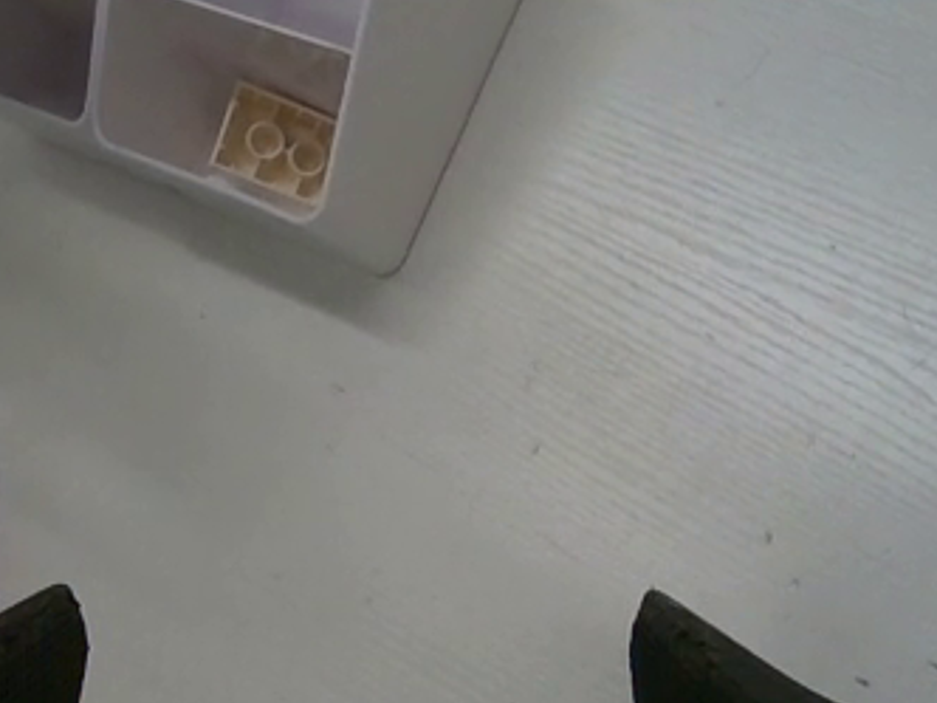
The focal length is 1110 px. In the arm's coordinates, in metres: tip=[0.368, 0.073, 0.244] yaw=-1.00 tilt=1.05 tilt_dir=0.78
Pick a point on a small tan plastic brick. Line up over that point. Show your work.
Small tan plastic brick: at (272, 139)
Where the gripper would land: (618, 626)
Gap right in the image ≈ -0.117 m
Gap up in the image ≈ 0.171 m
Image right, in the arm's axes = (cos(yaw), sin(yaw)) = (cos(-1.00), sin(-1.00)) = (0.540, -0.841)
Image up, in the arm's axes = (-sin(yaw), cos(yaw)) = (0.841, 0.540)
Move = gap right · image right + gap up · image up = -0.117 · (0.540, -0.841) + 0.171 · (0.841, 0.540) = (0.081, 0.191) m
Goal = tip + move = (0.368, 0.073) + (0.081, 0.191) = (0.449, 0.264) m
Length of the move = √(0.081² + 0.191²) = 0.207 m
Lined up before moving (within 0.02 m)? 0.207 ≥ 0.02, so no
